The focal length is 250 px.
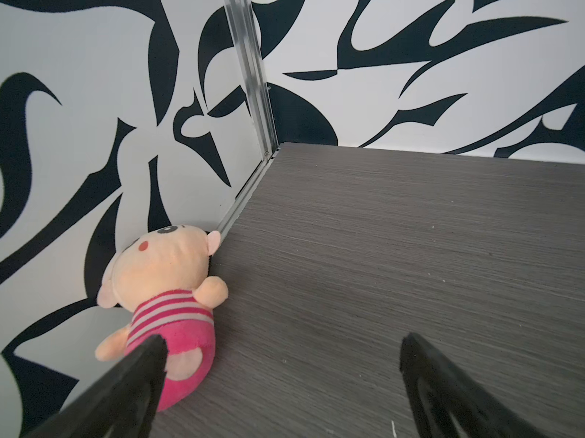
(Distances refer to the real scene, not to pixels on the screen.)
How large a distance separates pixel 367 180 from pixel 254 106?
0.915 feet

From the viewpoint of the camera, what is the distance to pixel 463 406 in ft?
0.223

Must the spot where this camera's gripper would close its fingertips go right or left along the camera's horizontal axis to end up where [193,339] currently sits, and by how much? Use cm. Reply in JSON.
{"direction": "left", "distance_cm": 7.9}

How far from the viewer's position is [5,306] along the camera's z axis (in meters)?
0.205

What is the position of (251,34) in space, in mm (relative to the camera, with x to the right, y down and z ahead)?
(-76, -316, 433)

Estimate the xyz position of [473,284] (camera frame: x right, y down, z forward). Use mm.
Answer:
(194, 65, 277)

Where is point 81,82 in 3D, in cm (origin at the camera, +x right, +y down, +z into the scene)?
(-20.9, -12.6, 22.6)

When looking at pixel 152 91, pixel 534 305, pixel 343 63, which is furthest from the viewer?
pixel 343 63

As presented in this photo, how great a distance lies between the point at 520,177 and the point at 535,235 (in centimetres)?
11.0

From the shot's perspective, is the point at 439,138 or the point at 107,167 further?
the point at 439,138

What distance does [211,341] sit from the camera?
0.221 meters

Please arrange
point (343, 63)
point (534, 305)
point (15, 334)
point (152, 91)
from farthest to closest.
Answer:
point (343, 63) → point (152, 91) → point (534, 305) → point (15, 334)

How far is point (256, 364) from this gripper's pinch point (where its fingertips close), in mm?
181

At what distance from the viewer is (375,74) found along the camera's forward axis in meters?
0.425

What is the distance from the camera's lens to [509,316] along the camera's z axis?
252 millimetres

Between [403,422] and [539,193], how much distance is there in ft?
1.114

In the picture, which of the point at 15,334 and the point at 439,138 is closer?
the point at 15,334

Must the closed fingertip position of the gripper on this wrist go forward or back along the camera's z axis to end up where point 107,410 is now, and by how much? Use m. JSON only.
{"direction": "back", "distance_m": 0.031}

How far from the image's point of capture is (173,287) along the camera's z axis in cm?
24.3

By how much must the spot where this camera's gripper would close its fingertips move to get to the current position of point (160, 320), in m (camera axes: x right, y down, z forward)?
(-0.109, 0.035, 0.114)

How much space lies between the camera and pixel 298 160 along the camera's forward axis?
484 mm

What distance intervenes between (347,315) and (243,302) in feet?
0.395

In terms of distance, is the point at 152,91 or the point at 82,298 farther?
the point at 152,91

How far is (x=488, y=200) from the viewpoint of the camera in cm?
35.2

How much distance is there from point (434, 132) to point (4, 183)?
0.574m

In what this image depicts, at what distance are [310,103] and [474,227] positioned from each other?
347mm

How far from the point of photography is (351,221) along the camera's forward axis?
1.183 ft
